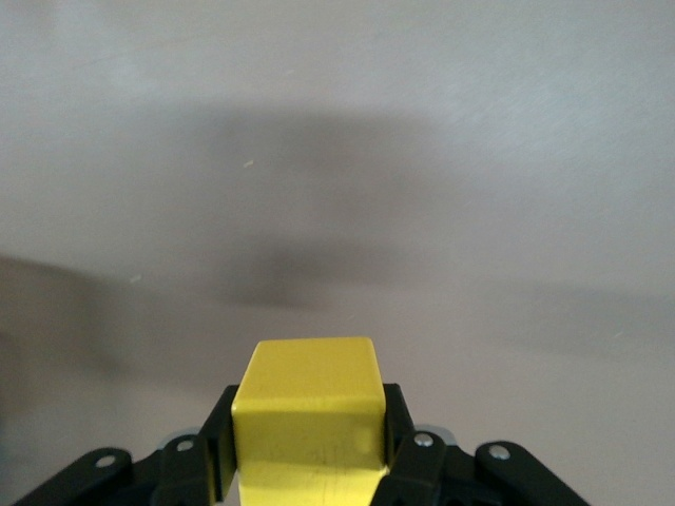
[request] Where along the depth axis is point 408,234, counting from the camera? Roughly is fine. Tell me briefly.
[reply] The camera is separated from point 408,234 by 0.31 m.
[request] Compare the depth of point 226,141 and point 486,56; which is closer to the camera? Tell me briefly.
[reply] Checking point 226,141 against point 486,56, the one with less depth is point 486,56.
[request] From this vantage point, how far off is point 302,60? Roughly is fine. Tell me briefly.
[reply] Measured from the camera, point 302,60 is 0.29 m away.
